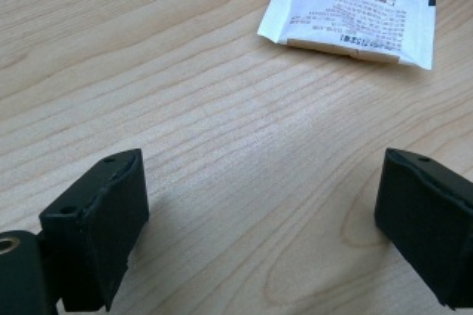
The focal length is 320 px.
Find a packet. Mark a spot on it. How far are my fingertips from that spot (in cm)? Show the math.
Where the fingertips would meet: at (255, 164), depth ~ 10.8 cm
Packet: at (350, 28), depth ~ 12.7 cm
Ahead = object depth - fingertip depth = 12.7 - 10.8 = 1.9 cm
Right of the fingertips ~ 3.8 cm
Down from the fingertips ~ -5.4 cm
Straight-line distance = sqrt(ahead**2 + right**2 + down**2) = sqrt(1.9**2 + 3.8**2 + (-5.4)**2) = 6.9 cm
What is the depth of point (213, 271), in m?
0.095
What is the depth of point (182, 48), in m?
0.132
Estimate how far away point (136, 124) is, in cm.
11.7
